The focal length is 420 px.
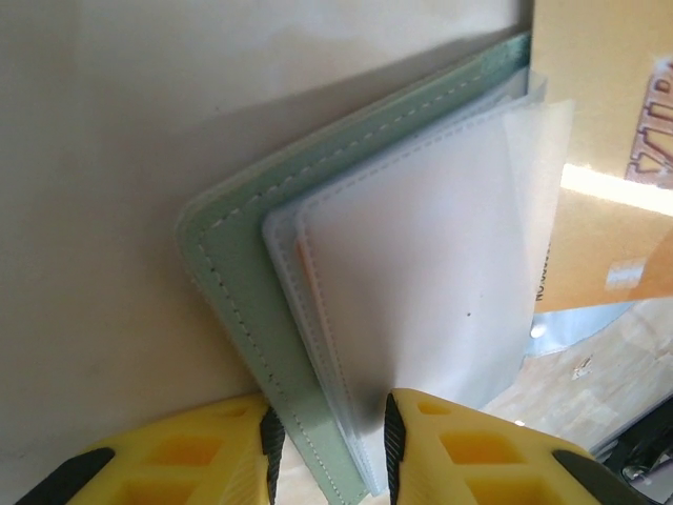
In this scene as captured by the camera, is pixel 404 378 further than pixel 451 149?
Yes

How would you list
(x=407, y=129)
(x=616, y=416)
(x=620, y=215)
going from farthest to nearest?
1. (x=616, y=416)
2. (x=620, y=215)
3. (x=407, y=129)

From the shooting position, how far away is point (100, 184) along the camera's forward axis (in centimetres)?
5.4

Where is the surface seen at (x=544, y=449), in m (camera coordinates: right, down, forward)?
(0.033, 0.030, 0.063)

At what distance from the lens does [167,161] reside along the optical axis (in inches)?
2.23

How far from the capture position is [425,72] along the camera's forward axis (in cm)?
7.0

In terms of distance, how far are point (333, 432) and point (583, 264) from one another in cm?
7.2

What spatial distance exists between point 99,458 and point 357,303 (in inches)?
1.86

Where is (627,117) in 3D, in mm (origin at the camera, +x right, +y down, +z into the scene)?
(59, -27, 81)

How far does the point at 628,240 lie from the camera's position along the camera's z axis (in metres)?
0.10

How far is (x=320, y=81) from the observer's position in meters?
0.06

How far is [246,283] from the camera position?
67 mm

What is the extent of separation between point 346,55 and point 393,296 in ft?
0.14

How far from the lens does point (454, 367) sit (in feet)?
0.34

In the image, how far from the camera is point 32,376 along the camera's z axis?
61mm

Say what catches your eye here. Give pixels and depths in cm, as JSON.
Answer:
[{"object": "open sage-green card holder", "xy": [237, 305], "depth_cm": 6.7}]

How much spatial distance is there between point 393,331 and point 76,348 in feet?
0.19

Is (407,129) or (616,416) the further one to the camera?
(616,416)
